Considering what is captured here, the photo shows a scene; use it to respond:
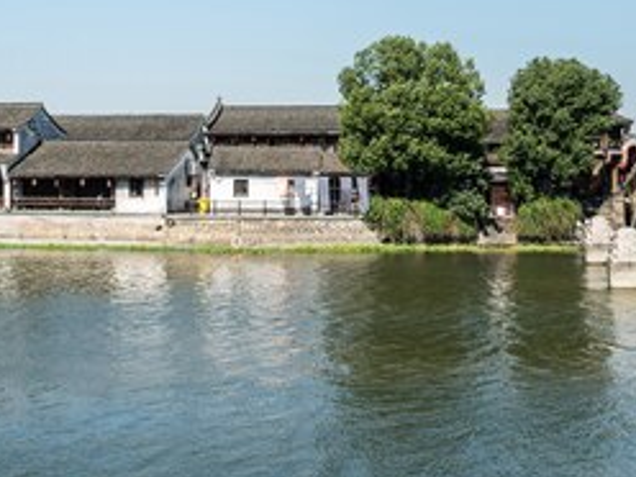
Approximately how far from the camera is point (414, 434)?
79.1 ft

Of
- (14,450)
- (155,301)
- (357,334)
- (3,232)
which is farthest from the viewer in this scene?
(3,232)

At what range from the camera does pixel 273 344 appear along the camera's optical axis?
35106 mm

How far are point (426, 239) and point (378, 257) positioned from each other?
5.92 metres

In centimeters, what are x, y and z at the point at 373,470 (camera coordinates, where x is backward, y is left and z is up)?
(-2162, -119, -486)

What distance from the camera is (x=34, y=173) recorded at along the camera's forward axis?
7393cm

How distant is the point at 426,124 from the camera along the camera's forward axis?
216 feet

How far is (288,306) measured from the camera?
43.9 m

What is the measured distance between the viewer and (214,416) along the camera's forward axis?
84.7 ft

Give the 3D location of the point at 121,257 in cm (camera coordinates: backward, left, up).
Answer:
(-6444, 1223, -115)

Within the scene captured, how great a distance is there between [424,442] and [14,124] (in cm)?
6027

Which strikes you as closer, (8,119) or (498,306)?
(498,306)

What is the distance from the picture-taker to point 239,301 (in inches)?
1793

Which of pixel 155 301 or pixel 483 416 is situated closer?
pixel 483 416

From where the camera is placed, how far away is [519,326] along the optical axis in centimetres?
3762

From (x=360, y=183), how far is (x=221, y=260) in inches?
576

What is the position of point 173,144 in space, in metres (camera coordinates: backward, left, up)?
(-75.58, 10.71, 7.00)

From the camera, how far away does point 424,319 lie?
3969cm

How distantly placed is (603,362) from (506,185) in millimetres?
44638

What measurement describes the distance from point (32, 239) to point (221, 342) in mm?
39621

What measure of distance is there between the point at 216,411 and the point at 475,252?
40.7 meters

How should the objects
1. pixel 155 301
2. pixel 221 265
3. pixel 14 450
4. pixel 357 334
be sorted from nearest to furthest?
pixel 14 450 < pixel 357 334 < pixel 155 301 < pixel 221 265

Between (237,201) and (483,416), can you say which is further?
(237,201)
